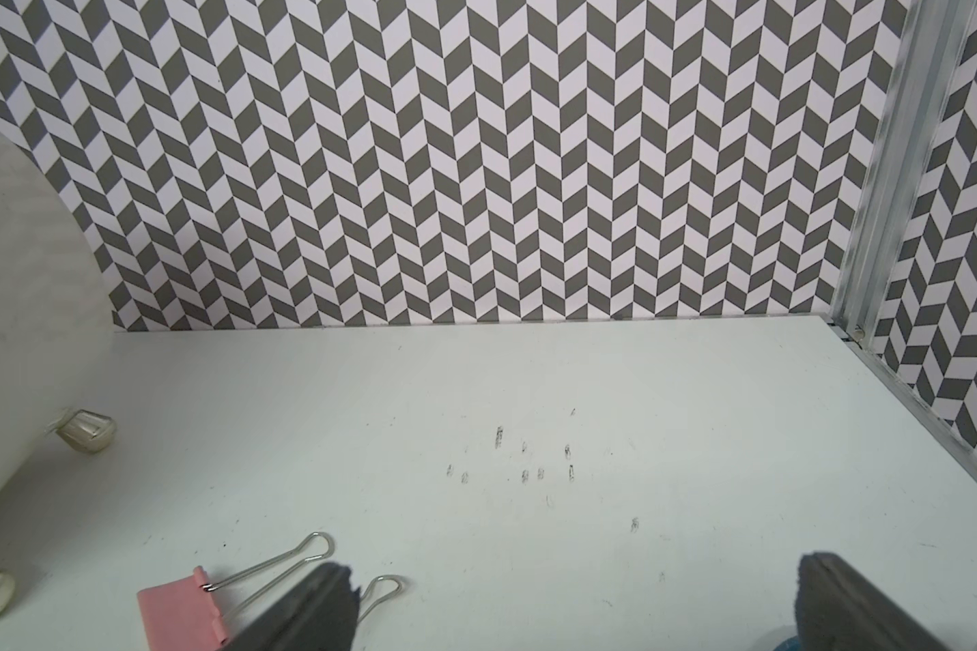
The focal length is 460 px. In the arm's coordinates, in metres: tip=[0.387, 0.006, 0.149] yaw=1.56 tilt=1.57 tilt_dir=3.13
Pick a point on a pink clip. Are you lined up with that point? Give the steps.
Pink clip: pixel (179, 620)
Spot straight below the gripper: below the image
Offset right in the image ≈ -0.174 m
Offset up in the image ≈ 0.065 m
Image right, in the arm's axes = (cos(yaw), sin(yaw)) = (cos(1.56), sin(1.56)) = (0.011, 1.000)
Image up, in the arm's axes = (-sin(yaw), cos(yaw)) = (-1.000, 0.011)
Move = offset right × image right + offset up × image up = -0.174 × (0.011, 1.000) + 0.065 × (-1.000, 0.011) = (-0.067, -0.173) m
Target = tip + move = (0.387, 0.006) + (-0.067, -0.173) = (0.320, -0.167) m
Length of the move = √((-0.067)² + (-0.173)²) = 0.186 m
Lined up (within 0.02 m)? 0.186 ≥ 0.02, so no
